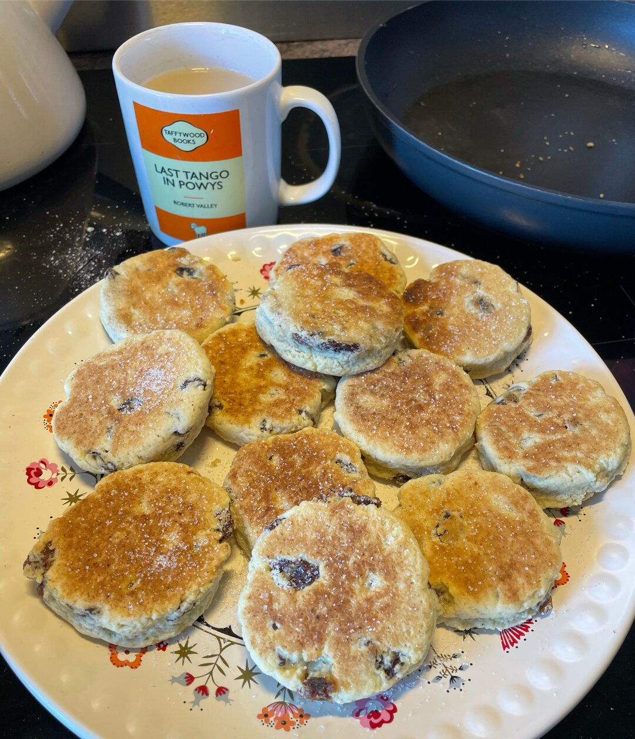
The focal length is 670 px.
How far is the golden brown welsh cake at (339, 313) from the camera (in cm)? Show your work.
Opposite edges: (255, 320), (404, 320)
Real span ≈ 6.7 cm
Span in pixels = 404 − 255 = 149 px
Distance from the camera = focal length × real span ÷ span in pixels = 670 × 6.7 ÷ 149 = 30.1 cm
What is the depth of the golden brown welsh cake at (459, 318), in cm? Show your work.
Opposite edges: (404, 318), (530, 318)
Real span ≈ 6.2 cm
Span in pixels = 530 − 404 = 126 px
Distance from the camera = focal length × real span ÷ span in pixels = 670 × 6.2 ÷ 126 = 33.0 cm
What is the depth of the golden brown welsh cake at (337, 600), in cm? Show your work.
Opposite edges: (337, 496), (337, 703)
Real span ≈ 7.2 cm
Span in pixels = 703 − 496 = 207 px
Distance from the camera = focal length × real span ÷ span in pixels = 670 × 7.2 ÷ 207 = 23.3 cm
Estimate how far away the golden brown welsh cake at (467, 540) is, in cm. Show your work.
Opposite edges: (411, 530), (558, 531)
Real span ≈ 5.7 cm
Span in pixels = √((558 − 411)² + (531 − 530)²) = 147 px
Distance from the camera = focal length × real span ÷ span in pixels = 670 × 5.7 ÷ 147 = 26.0 cm
